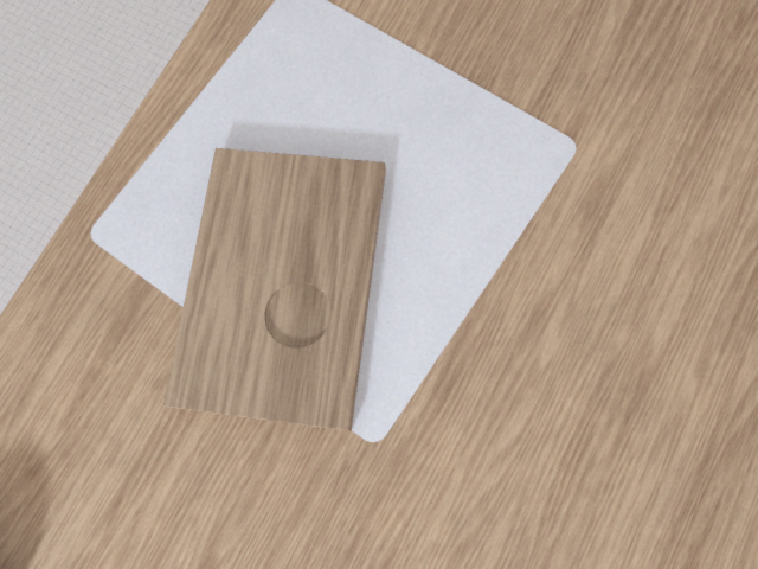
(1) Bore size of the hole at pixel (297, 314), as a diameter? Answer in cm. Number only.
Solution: 4.7
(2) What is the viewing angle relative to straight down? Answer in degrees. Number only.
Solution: 14
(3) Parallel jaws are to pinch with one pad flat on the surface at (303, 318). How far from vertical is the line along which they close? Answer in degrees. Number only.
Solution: 0
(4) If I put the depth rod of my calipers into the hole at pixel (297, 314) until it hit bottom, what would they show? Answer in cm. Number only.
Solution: 0.4
